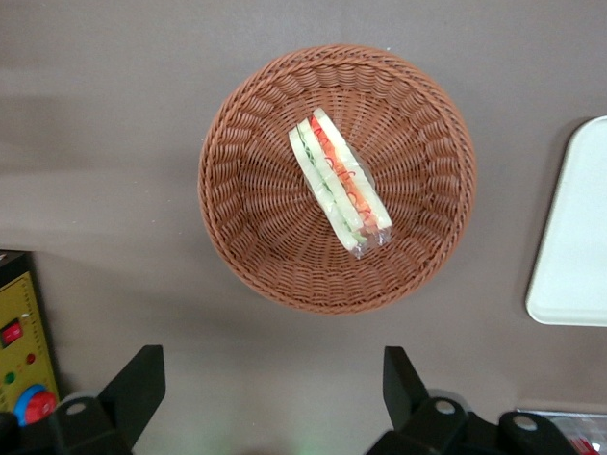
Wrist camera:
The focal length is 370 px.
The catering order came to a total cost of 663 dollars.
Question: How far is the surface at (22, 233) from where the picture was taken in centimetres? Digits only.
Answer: 48.9

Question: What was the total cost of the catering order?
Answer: The catering order cost 663 dollars in total.

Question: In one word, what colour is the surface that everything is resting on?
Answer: Grey

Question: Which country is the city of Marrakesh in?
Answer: Marrakesh is in Morocco.

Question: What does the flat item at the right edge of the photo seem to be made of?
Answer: Smooth white plastic

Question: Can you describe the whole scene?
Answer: A round, reddish-brown woven basket sits on a plain grey surface with a wrapped sandwich inside it. Part of a white tray-like item shows on the right, and a yellow panel with red, green and blue parts is at the left edge. Two black gripper fingers reach in from the bottom.

